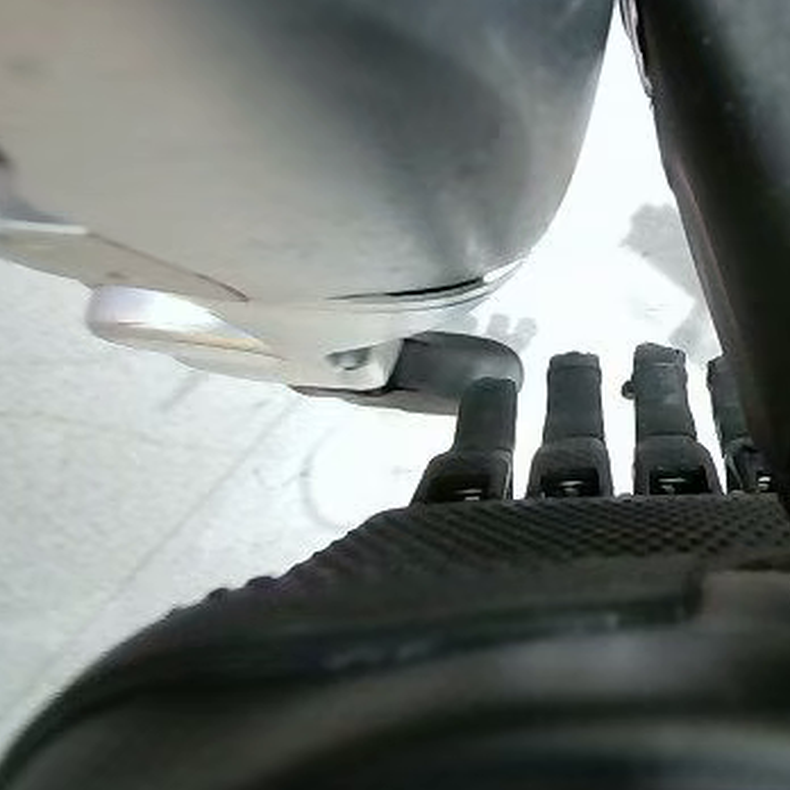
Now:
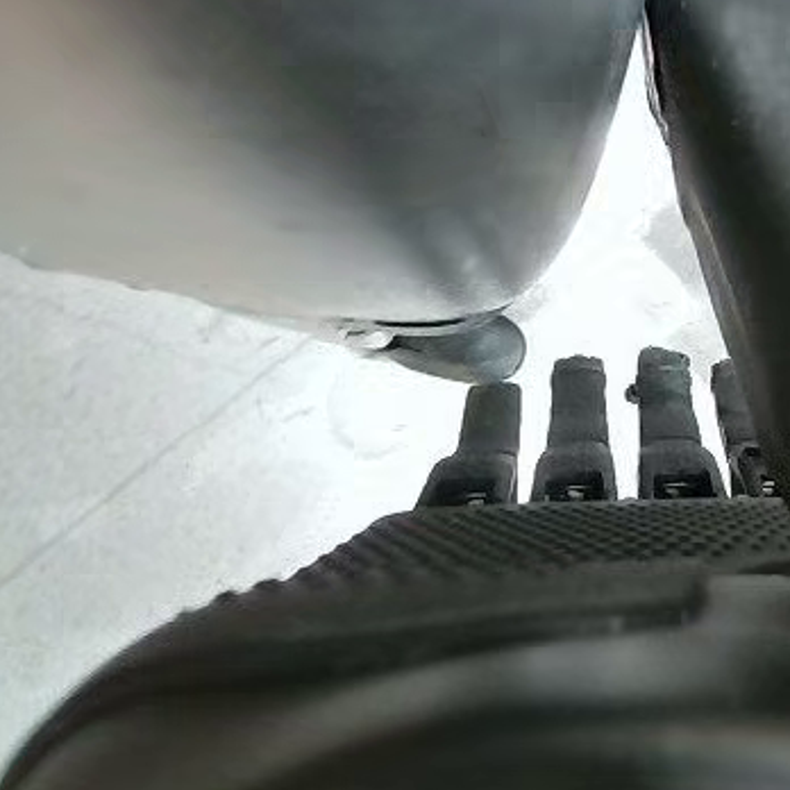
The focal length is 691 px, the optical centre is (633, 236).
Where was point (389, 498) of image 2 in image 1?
hidden
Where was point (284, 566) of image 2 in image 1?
hidden
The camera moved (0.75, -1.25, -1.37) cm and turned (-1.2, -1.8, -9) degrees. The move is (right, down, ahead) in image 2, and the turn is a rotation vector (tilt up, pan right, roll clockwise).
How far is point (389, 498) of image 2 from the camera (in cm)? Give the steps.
Match in image 1: hidden, so can't triangulate
Depth ≈ 64.8 cm
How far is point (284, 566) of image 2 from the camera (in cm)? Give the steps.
Match in image 1: hidden, so can't triangulate
Depth ≈ 62.4 cm
